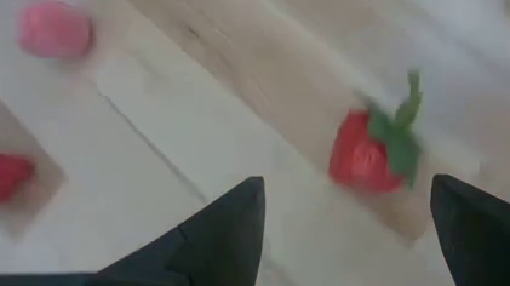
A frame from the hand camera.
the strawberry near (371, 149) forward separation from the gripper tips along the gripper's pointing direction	3.7 centimeters
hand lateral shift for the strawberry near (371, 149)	Right: 1.1 centimeters
